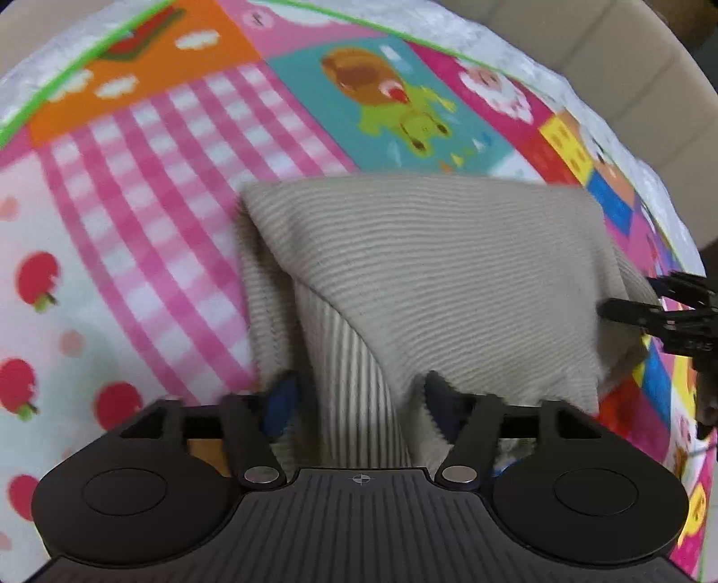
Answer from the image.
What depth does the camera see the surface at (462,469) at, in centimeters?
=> Estimated at 6.2cm.
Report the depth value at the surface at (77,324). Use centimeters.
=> Somewhere near 12.1cm.
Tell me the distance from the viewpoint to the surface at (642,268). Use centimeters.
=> Maybe 33.1cm.
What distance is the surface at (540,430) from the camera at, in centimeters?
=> I'd say 7.3cm.
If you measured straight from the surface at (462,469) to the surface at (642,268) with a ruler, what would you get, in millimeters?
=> Estimated: 453mm.
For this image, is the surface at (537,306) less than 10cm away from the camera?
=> No
